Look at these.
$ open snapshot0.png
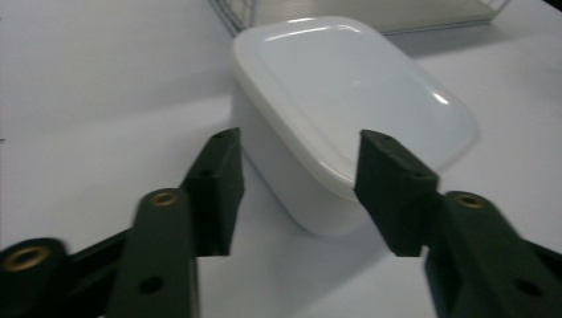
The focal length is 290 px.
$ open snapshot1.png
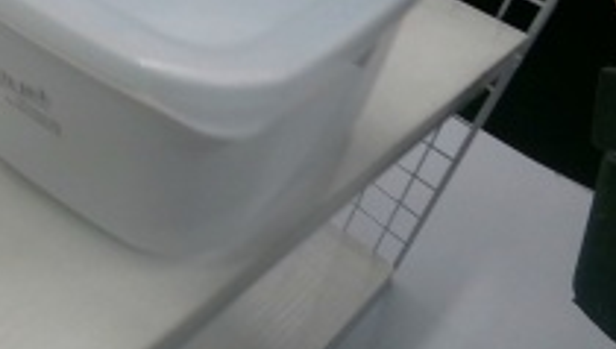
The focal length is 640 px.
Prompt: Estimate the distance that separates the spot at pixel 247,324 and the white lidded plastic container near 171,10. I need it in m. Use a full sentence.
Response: Measured point to point, the spot at pixel 247,324 and the white lidded plastic container near 171,10 are 0.272 m apart.

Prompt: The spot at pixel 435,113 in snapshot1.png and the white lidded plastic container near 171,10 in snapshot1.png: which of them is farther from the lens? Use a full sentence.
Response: Of the spot at pixel 435,113 in snapshot1.png and the white lidded plastic container near 171,10 in snapshot1.png, the more remote from the camera is the spot at pixel 435,113 in snapshot1.png.

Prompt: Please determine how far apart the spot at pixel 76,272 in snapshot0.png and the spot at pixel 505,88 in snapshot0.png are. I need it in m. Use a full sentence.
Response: The real-world distance between the spot at pixel 76,272 in snapshot0.png and the spot at pixel 505,88 in snapshot0.png is approximately 0.411 m.

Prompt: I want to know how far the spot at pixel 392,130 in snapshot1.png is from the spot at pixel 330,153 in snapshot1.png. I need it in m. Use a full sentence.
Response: The direct distance between the spot at pixel 392,130 in snapshot1.png and the spot at pixel 330,153 in snapshot1.png works out to 0.032 m.

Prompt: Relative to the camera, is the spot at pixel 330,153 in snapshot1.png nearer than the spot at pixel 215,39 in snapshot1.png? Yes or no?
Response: No.

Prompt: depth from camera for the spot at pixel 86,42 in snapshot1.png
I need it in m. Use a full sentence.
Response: By my estimate, the spot at pixel 86,42 in snapshot1.png is 0.127 m from the camera.

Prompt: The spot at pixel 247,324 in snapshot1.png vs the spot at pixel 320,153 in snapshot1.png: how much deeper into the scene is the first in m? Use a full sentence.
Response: Measured from the camera, the spot at pixel 247,324 in snapshot1.png sits behind the spot at pixel 320,153 in snapshot1.png by 0.177 m.

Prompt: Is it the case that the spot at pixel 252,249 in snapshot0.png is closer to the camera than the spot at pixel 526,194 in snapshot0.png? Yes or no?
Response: Yes.

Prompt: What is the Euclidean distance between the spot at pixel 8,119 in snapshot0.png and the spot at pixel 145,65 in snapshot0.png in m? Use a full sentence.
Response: The distance separating the spot at pixel 8,119 in snapshot0.png and the spot at pixel 145,65 in snapshot0.png is roughly 0.091 m.

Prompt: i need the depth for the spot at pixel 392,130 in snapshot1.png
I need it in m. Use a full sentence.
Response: Along the camera's viewing axis, the spot at pixel 392,130 in snapshot1.png is 0.236 m out.

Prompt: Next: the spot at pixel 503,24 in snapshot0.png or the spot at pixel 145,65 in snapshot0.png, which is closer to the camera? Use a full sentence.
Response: Measured from the camera, the closer of the spot at pixel 503,24 in snapshot0.png and the spot at pixel 145,65 in snapshot0.png is the spot at pixel 145,65 in snapshot0.png.

